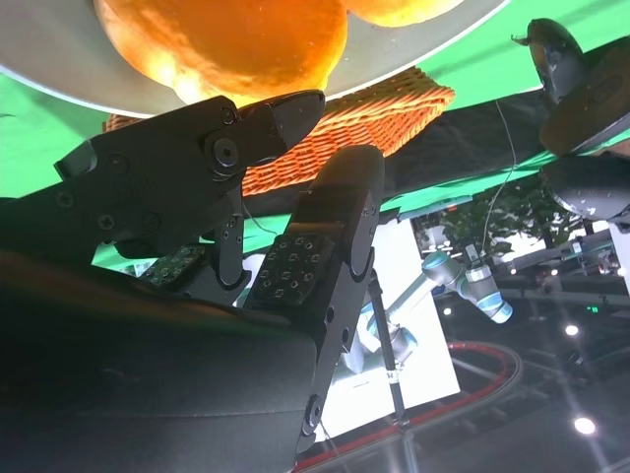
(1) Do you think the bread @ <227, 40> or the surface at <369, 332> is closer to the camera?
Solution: the bread @ <227, 40>
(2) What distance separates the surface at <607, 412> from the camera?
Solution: 2.909 m
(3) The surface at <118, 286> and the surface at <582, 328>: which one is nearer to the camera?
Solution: the surface at <118, 286>
